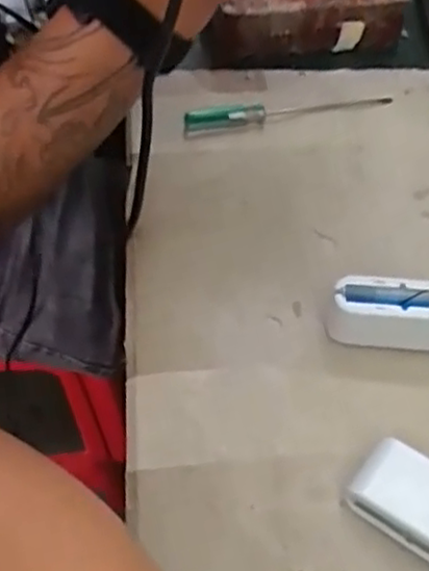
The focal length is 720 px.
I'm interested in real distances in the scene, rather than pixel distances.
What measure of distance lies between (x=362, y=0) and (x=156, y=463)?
353mm

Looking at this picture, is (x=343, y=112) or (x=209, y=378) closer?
(x=209, y=378)

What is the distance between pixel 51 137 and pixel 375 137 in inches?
8.79

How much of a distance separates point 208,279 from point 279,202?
0.07m

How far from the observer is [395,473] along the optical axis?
349mm

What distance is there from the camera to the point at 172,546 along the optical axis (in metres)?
0.35

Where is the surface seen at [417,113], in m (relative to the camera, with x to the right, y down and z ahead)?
(0.143, -0.121, 0.508)

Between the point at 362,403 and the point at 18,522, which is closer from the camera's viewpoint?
the point at 18,522

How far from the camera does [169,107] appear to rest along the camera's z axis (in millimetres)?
490

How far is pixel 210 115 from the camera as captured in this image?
492 mm

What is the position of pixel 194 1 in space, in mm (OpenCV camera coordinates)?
(-9, -133, 344)

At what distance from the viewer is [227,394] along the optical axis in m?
0.40

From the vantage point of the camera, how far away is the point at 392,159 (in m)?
0.48

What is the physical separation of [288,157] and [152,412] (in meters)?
0.20

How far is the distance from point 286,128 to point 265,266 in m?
0.12

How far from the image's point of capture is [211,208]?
1.513ft

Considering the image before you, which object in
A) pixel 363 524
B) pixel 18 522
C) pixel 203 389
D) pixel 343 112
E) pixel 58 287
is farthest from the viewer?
pixel 58 287

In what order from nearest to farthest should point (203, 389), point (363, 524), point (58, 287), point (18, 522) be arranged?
1. point (18, 522)
2. point (363, 524)
3. point (203, 389)
4. point (58, 287)

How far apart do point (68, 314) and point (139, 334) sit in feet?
0.67

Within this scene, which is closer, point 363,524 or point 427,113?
point 363,524

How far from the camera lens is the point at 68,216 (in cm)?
60.3

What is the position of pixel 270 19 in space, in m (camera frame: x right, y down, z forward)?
(0.039, -0.186, 0.511)

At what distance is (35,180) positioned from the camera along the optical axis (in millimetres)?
401
